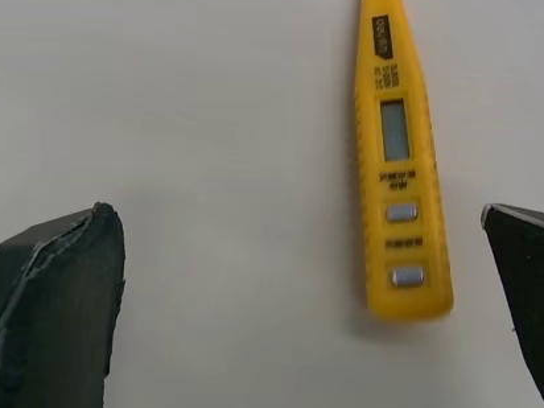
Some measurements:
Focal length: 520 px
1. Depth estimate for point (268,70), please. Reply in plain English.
I'd say 5.2 inches.
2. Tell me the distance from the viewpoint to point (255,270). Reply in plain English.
It's about 4.6 inches away.
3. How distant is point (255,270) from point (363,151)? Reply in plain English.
My estimate is 1.4 inches.
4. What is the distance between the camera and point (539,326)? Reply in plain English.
3.2 inches.
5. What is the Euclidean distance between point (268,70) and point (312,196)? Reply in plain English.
Approximately 1.4 inches.
